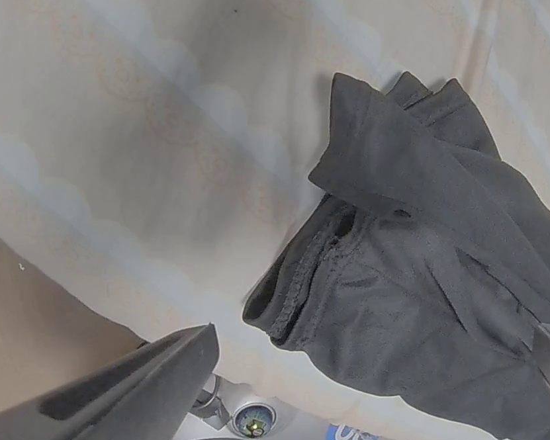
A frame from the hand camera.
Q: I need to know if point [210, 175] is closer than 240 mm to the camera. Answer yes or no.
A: yes
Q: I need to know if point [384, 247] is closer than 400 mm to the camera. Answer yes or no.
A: yes
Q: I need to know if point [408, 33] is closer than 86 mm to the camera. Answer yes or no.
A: no
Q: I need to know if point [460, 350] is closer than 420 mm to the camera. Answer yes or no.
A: yes
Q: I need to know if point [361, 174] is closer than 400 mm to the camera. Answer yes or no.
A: yes
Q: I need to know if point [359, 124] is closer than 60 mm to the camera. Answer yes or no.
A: no
